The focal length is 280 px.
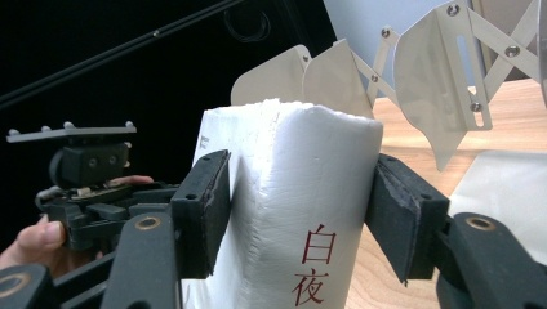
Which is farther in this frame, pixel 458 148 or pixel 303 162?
pixel 458 148

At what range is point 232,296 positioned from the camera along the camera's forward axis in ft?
0.294

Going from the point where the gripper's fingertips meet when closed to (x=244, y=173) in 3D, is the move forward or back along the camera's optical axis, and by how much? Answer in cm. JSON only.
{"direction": "back", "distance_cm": 2.0}

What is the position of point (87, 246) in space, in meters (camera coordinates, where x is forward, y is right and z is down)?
(0.177, -0.118, 0.059)

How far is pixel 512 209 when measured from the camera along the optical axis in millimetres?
217

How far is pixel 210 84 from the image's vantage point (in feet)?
4.741

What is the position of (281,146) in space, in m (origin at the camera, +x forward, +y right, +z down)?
(0.079, 0.003, -0.002)

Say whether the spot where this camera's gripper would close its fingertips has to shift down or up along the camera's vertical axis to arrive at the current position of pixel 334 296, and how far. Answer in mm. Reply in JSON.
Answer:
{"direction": "down", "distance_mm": 39}

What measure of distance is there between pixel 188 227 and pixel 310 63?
0.928 ft

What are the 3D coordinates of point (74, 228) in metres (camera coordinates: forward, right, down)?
(0.173, -0.124, 0.046)

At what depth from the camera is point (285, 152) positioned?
0.079 m

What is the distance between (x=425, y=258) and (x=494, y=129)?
325 millimetres

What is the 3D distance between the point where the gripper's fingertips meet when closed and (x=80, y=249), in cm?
15.4

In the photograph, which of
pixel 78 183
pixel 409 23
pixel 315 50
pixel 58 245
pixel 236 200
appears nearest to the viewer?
pixel 236 200

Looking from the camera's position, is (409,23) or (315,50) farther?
(315,50)

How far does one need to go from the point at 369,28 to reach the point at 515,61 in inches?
63.12

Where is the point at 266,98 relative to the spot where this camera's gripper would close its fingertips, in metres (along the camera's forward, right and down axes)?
(0.291, -0.018, -0.087)

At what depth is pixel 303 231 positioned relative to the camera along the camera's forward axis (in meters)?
0.082

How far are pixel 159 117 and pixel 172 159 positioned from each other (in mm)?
204

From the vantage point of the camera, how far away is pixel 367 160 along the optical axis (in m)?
0.085

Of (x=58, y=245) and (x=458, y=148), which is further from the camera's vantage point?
(x=458, y=148)

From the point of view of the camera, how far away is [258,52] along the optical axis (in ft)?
5.149

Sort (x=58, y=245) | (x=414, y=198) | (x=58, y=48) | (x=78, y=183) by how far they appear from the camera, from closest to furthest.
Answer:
(x=414, y=198)
(x=58, y=245)
(x=78, y=183)
(x=58, y=48)

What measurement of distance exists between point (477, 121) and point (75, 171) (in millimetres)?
420

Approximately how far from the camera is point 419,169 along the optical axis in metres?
0.314

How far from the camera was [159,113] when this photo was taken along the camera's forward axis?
130.9 centimetres

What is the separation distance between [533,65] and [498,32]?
38 millimetres
